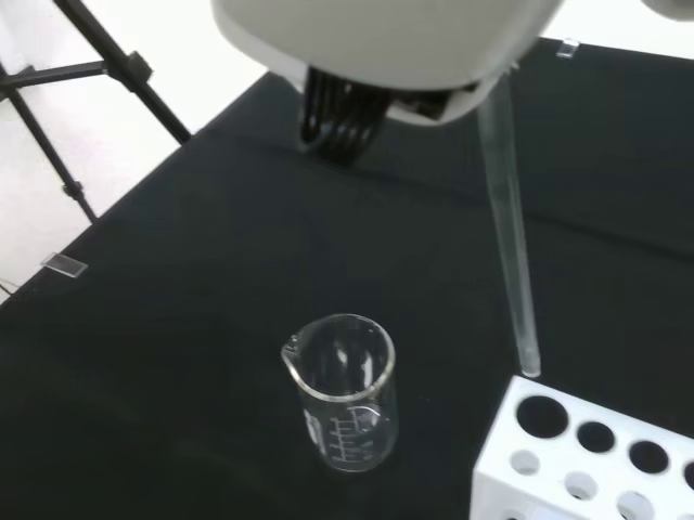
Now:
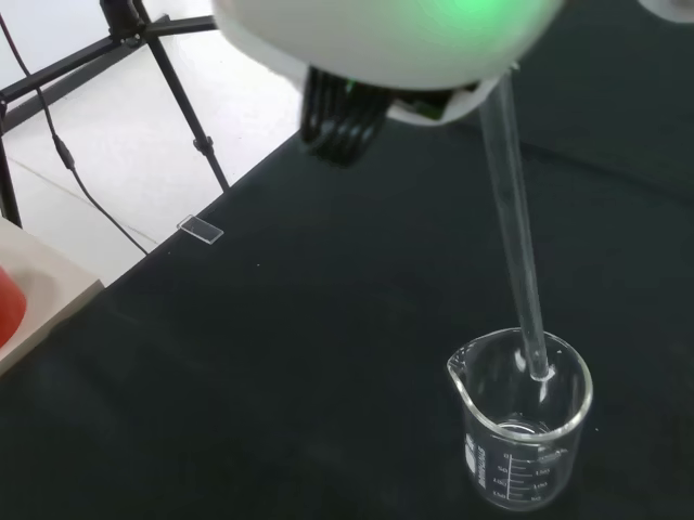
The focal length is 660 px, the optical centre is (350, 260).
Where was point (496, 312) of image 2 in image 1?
[337, 312]
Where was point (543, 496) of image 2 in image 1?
[374, 455]
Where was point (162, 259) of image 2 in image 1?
[25, 296]
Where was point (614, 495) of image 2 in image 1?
[433, 448]
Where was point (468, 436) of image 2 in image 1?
[306, 410]
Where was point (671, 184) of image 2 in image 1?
[477, 194]
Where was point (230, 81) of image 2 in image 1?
[101, 128]
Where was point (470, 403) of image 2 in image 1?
[297, 379]
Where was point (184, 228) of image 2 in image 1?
[48, 265]
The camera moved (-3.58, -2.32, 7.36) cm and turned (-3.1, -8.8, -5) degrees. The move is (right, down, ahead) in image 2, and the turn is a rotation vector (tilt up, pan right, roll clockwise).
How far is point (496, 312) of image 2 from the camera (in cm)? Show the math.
In image 1: (337, 312)
Lens distortion: small
With the camera's turn undone = (337, 312) rotated by (3.1, 8.8, 5) degrees = (436, 280)
Shift in x = 436 - 496 = -60 px
Pixels from centre = 436 - 350 = 86 px
Depth = (focal length * move right - pixels from centre * move ahead) / shift = (660 * (-3.58) - 86 * 7.36) / (-60) = (-2362.8 - 632.96) / (-60) = -2995.76 / (-60) = 49.9 cm
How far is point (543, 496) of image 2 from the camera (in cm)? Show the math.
In image 1: (374, 455)
Lens distortion: small
With the camera's turn undone = (374, 455) rotated by (3.1, 8.8, 5) degrees = (460, 425)
Shift in x = 460 - 543 = -83 px
Pixels from centre = 460 - 350 = 110 px
Depth = (focal length * move right - pixels from centre * move ahead) / shift = (660 * (-3.58) - 110 * 7.36) / (-83) = (-2362.8 - 809.6) / (-83) = -3172.4 / (-83) = 38.2 cm
